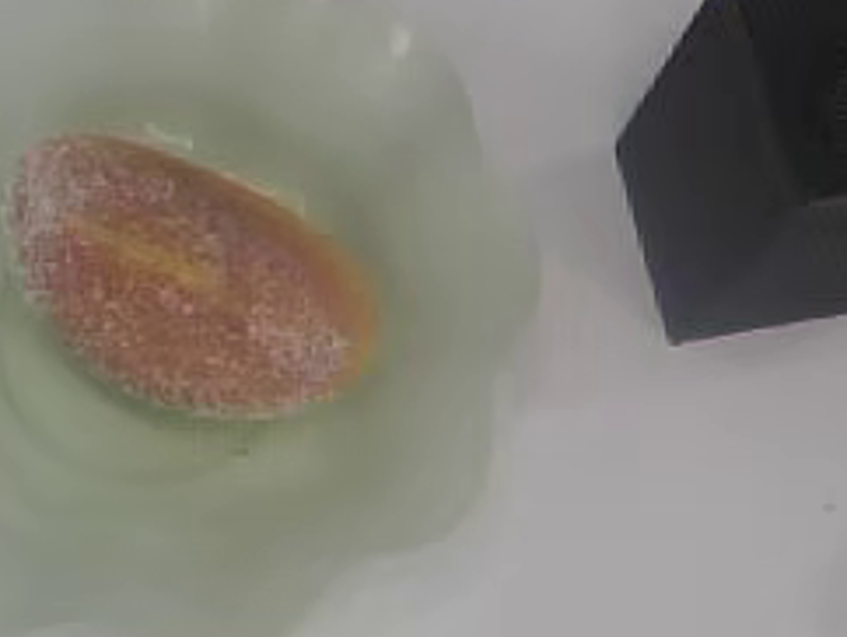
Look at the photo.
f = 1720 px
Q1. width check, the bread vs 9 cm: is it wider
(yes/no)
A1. No

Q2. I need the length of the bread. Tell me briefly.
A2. close to 10.9 cm

